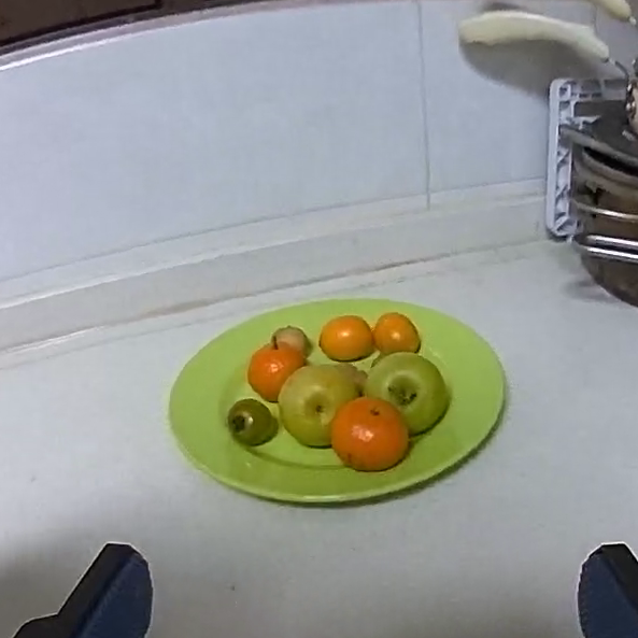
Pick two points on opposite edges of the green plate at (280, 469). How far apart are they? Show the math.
True span ≈ 21.5 cm
Edge pixels: (170, 419), (504, 382)
Span in the image = √((504 - 170)² + (419 - 382)²) = 336 px
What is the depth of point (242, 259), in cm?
57.4
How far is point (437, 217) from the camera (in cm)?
61.0
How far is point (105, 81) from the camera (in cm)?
47.2
